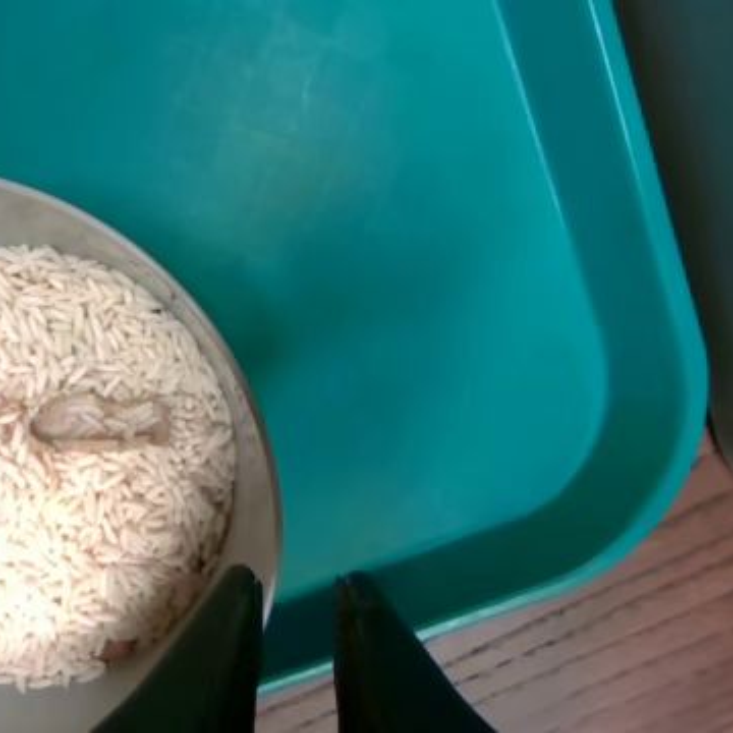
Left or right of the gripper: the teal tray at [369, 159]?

right

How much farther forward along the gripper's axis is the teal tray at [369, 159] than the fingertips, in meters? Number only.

0.087

